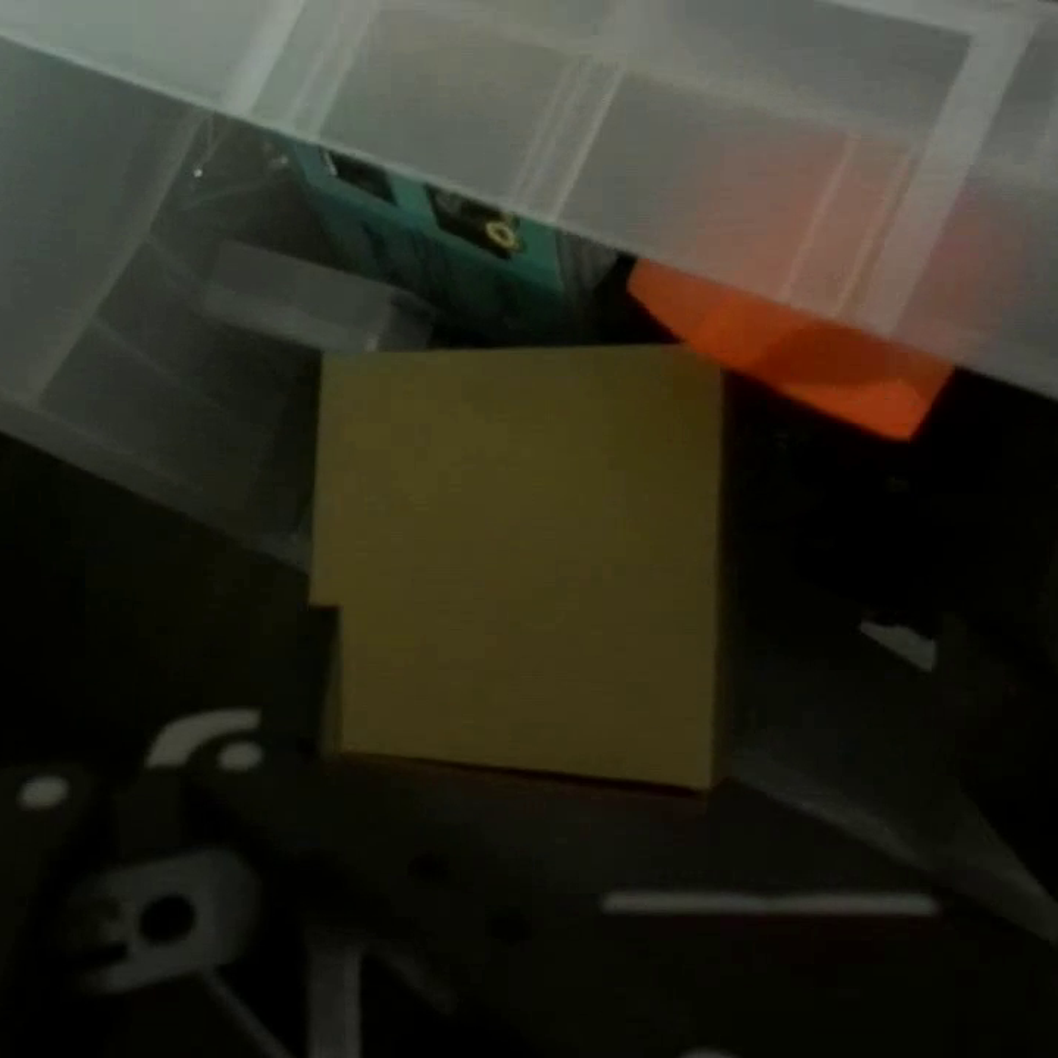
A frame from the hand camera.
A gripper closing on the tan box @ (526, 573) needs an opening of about 9.7 centimeters.
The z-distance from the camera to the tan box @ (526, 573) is 24.6 centimeters.
